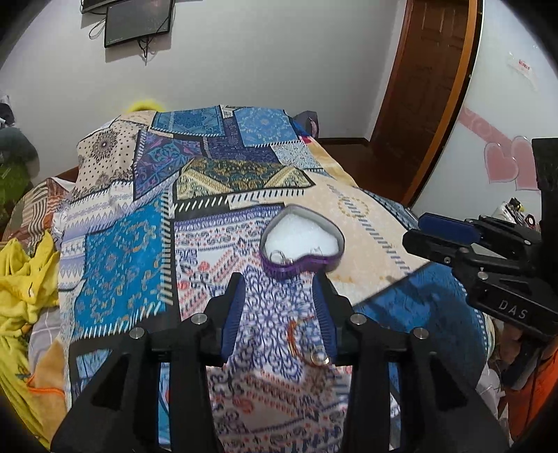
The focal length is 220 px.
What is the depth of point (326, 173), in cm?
60.5
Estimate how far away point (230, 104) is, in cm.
125.7
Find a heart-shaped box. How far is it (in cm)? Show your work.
Position in the image: (302, 239)
Edge pixels: (259, 246), (342, 232)
Size in the image = √((342 − 259)² + (246 − 232)²) = 84 px
True size ≈ 10.1 cm
Distance from the camera = focal length × true size ÷ size in the image = 220 × 10.1 ÷ 84 = 26.5 cm
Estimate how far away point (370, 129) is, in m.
1.962
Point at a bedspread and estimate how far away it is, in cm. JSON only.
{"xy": [209, 244], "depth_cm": 26.8}
